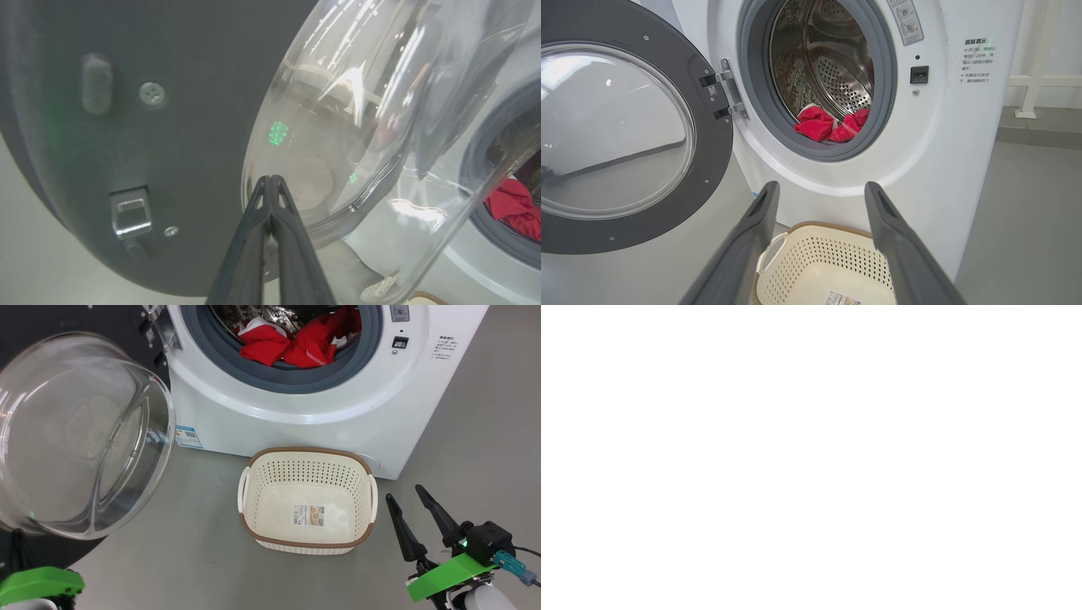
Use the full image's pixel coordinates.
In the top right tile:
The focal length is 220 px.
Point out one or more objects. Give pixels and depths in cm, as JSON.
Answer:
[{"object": "steel drum", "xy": [842, 73], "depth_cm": 74.4}]

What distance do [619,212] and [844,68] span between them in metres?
0.695

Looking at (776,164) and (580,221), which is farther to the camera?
(776,164)

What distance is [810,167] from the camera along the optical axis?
1.690 feet

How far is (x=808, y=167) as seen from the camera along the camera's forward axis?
0.516m

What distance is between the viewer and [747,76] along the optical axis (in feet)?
1.612

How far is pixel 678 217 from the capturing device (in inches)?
18.84

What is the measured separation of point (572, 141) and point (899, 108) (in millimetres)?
540

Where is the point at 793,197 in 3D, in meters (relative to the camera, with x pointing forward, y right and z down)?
(0.584, -0.050, 0.122)

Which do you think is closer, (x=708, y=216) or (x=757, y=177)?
(x=757, y=177)

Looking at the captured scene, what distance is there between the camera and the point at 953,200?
0.329 meters

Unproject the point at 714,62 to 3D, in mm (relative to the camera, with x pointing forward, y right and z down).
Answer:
(509, -219, -202)

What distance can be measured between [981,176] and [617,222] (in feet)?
2.052

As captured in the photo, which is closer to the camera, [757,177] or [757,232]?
[757,232]

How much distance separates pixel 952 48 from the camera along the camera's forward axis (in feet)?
0.809

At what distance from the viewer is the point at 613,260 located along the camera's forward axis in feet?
2.469

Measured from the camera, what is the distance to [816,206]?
541mm

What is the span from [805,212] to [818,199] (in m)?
0.086
